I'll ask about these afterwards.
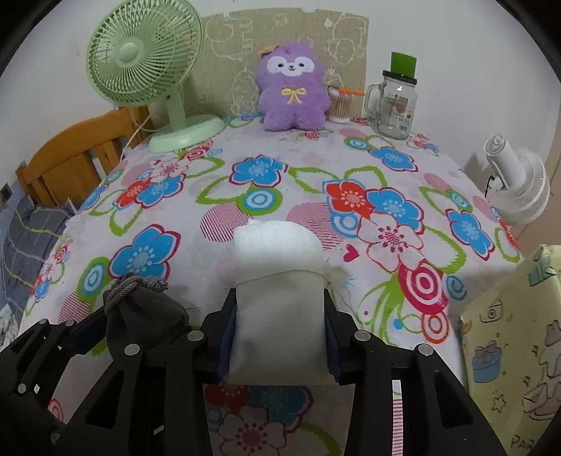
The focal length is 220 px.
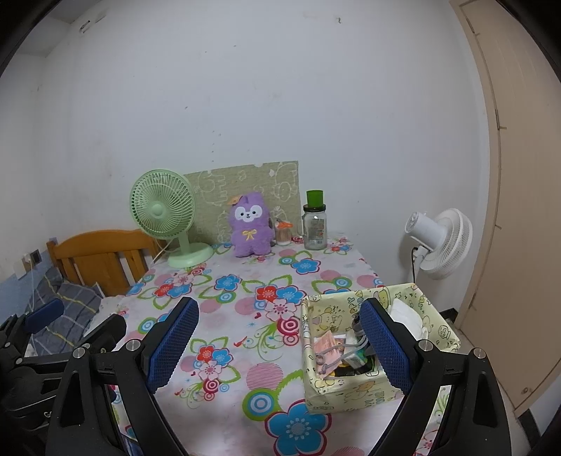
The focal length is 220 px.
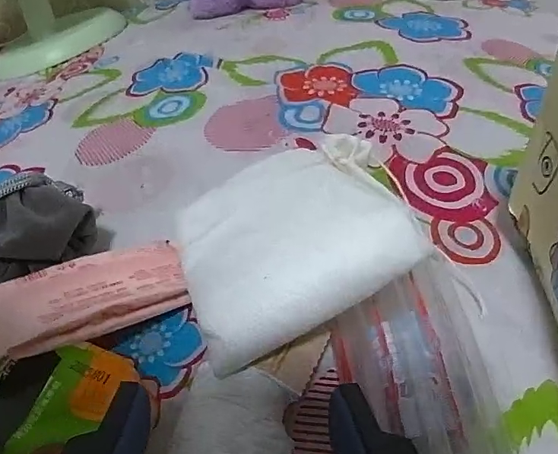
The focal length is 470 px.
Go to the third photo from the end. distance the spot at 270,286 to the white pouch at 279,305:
0.4 in
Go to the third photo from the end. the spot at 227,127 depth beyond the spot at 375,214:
7.8 in
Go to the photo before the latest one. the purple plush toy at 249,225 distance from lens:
27.0 in
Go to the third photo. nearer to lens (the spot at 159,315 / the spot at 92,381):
the spot at 92,381
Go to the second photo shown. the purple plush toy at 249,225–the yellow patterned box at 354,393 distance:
22.7 in
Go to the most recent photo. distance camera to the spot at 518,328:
5.7 in
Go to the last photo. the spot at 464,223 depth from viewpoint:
7.3 in
